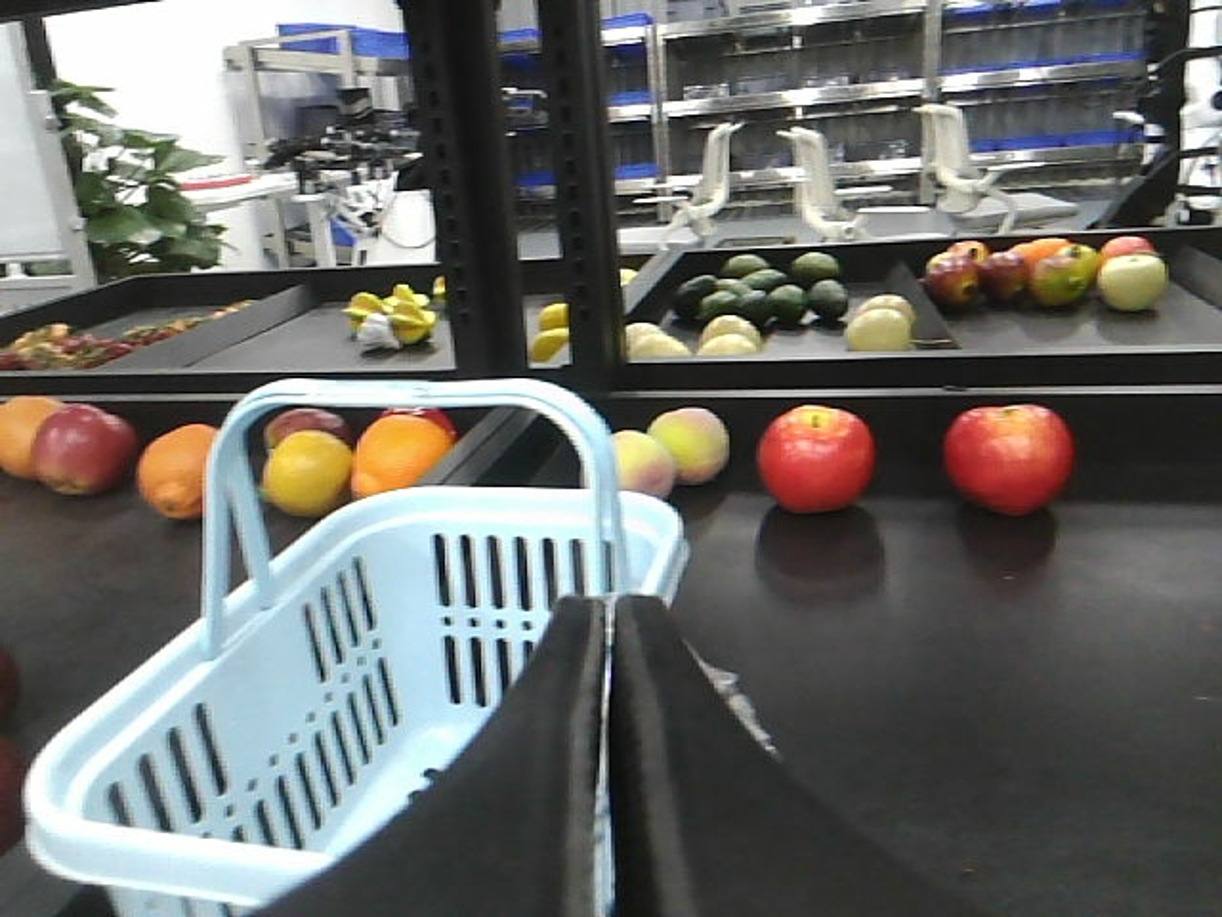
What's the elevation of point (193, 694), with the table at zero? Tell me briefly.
Measured up from the table, point (193, 694) is at 5.4 inches.
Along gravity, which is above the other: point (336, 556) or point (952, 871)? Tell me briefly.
The one that's higher is point (336, 556).
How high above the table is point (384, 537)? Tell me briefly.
Measured up from the table, point (384, 537) is at 5.3 inches.
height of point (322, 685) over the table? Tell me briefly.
Measured up from the table, point (322, 685) is at 3.4 inches.
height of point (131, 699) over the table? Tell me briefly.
Measured up from the table, point (131, 699) is at 5.9 inches.
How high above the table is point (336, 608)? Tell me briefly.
Point (336, 608) is 4.6 inches above the table.
